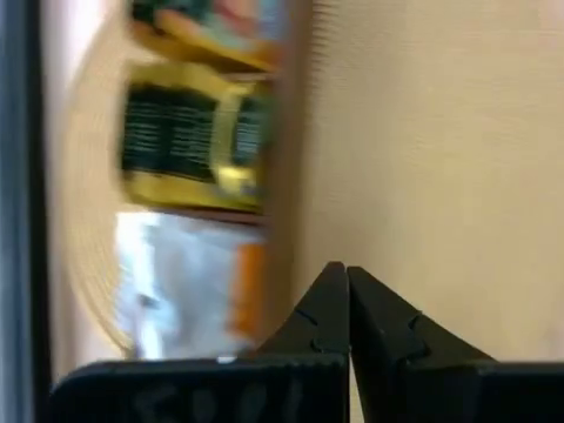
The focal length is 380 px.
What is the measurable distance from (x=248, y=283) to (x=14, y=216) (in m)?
0.211

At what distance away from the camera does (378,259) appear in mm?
231

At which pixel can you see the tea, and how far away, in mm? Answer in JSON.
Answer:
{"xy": [189, 140], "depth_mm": 192}

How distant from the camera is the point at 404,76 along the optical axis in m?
0.229

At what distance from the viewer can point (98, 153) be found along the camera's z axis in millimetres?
295

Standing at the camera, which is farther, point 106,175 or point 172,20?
point 106,175

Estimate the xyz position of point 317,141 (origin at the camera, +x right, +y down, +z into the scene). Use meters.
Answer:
(0.024, -0.045, 0.245)

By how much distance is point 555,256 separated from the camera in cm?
19.9

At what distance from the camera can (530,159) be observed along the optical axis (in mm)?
205

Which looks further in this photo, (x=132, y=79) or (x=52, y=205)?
(x=52, y=205)

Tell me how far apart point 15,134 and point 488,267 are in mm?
345

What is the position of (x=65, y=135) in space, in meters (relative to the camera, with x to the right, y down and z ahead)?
(-0.165, -0.058, 0.305)

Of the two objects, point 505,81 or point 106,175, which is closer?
point 505,81

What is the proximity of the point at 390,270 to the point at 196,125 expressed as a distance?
0.139 metres

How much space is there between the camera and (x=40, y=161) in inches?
12.06

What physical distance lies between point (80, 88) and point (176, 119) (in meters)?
0.160

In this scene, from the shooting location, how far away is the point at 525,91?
0.208 meters

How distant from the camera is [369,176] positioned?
9.19 inches
